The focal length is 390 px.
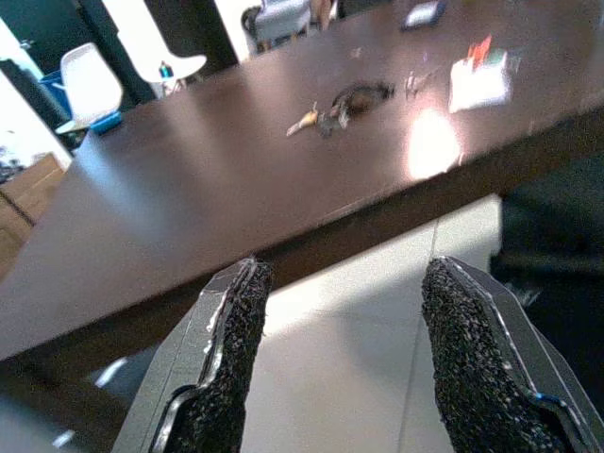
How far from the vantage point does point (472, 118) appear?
364 mm

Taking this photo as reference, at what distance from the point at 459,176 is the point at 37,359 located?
16.05 inches

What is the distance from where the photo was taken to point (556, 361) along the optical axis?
2.67 inches

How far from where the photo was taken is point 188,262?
34.4 cm

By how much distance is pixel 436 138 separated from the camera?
35.9 cm

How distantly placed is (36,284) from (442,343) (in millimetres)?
446

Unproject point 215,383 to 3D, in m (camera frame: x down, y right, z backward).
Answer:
(0.028, -0.016, -0.069)

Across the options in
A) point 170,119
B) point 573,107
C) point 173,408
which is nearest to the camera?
point 173,408

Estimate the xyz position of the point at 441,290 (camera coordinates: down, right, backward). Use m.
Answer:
(0.016, 0.034, -0.098)

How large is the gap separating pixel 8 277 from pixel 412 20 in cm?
73.1

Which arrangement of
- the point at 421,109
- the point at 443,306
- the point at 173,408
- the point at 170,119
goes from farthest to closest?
the point at 170,119
the point at 421,109
the point at 443,306
the point at 173,408

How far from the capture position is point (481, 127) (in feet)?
1.137

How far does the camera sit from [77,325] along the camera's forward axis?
0.332 meters

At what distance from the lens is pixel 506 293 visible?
0.082m

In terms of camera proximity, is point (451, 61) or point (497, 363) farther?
point (451, 61)

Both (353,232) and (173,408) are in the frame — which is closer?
(173,408)

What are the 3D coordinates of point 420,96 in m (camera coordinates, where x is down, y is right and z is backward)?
(-0.146, 0.129, -0.433)

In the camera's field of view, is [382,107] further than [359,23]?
No

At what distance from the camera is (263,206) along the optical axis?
0.370m

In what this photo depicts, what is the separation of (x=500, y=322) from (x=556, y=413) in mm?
18

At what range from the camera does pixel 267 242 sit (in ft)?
1.073

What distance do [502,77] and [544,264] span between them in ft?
1.907

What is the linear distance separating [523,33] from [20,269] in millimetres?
663
